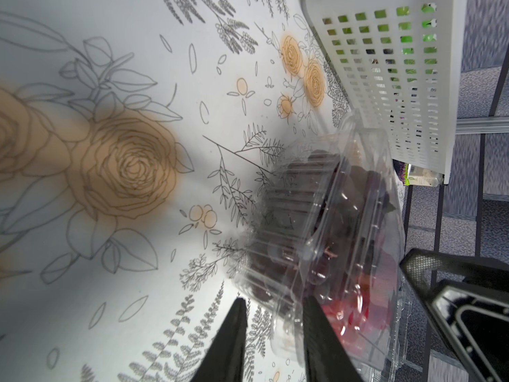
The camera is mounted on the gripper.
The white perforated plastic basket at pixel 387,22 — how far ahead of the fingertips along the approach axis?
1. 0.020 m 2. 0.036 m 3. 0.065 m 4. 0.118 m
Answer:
4
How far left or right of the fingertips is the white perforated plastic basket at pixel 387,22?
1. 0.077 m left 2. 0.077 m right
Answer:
2
